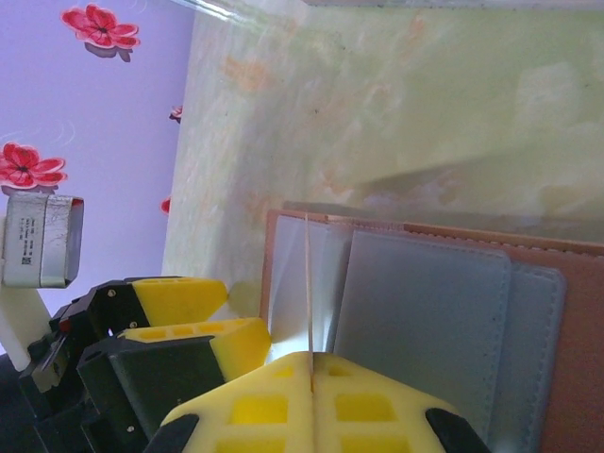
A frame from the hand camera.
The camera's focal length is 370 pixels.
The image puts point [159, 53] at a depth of 0.683 m.
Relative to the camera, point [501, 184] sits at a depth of 0.088 m.
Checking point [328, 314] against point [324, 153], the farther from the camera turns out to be point [324, 153].
